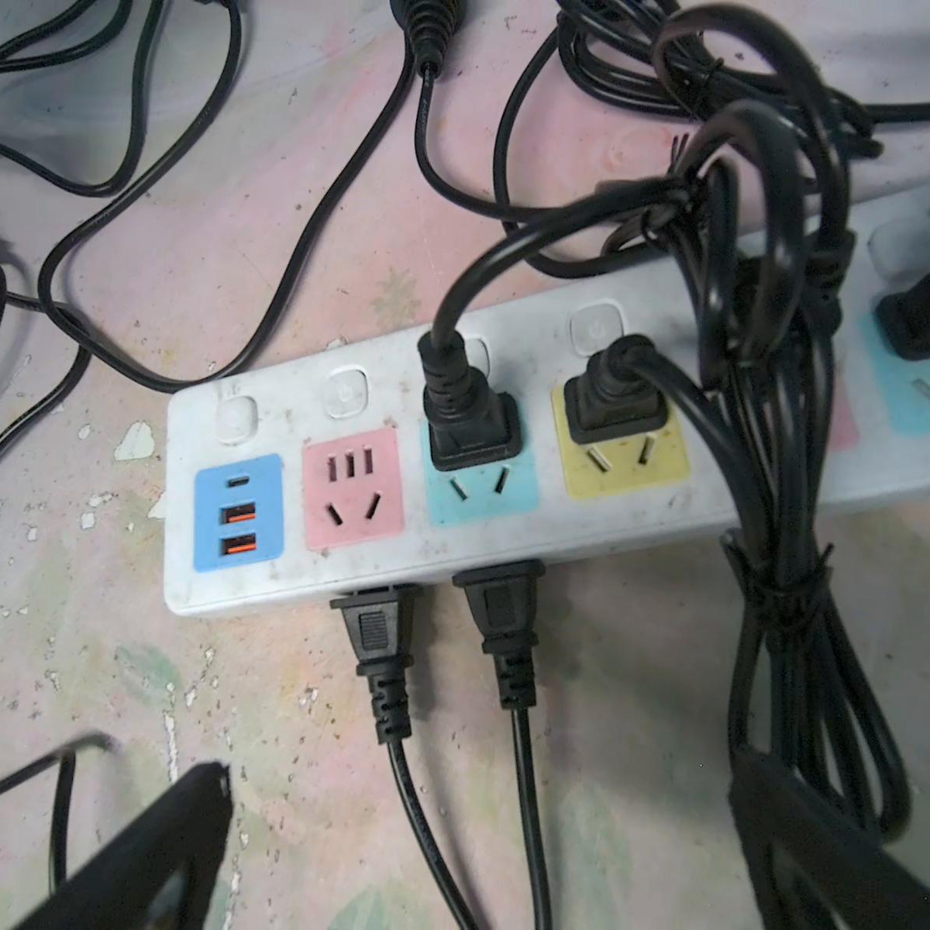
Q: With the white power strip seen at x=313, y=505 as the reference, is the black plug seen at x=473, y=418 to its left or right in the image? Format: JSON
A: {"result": "right"}
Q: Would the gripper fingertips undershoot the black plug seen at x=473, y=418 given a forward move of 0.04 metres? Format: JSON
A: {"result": true}
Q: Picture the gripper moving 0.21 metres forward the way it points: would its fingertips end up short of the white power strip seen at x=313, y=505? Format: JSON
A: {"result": false}
